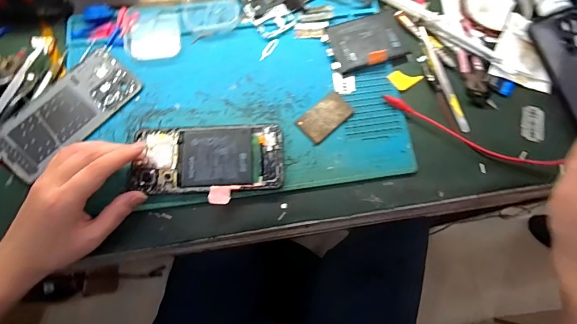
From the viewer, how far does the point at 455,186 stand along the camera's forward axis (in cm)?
38.3

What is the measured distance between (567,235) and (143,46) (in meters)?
0.47

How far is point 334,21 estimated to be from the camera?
1.429 feet

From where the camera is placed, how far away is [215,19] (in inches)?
17.16

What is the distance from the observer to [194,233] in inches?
14.62

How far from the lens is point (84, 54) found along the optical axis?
42.1 centimetres

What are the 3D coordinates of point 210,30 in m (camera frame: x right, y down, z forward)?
(-0.094, -0.159, 0.431)

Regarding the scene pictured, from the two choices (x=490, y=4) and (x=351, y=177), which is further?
(x=490, y=4)

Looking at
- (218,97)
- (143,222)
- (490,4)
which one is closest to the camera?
(143,222)

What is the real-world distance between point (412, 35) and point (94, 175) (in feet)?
1.25

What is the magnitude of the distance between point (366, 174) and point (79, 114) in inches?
12.78

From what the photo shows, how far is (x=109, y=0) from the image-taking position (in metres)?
0.44

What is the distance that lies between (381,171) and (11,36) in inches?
18.37

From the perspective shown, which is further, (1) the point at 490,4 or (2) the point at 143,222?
(1) the point at 490,4

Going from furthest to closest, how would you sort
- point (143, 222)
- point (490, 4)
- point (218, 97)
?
point (490, 4)
point (218, 97)
point (143, 222)

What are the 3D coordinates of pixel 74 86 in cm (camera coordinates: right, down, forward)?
(-24.2, -8.6, 40.6)

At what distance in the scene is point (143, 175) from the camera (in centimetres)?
37.6

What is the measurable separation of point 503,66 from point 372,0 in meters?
0.17

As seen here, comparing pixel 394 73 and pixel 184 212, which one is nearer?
pixel 184 212

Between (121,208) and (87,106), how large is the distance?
139mm

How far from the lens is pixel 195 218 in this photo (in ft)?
1.23

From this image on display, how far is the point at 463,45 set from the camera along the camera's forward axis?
42.7 centimetres

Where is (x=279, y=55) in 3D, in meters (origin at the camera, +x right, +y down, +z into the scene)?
(-0.010, -0.127, 0.427)
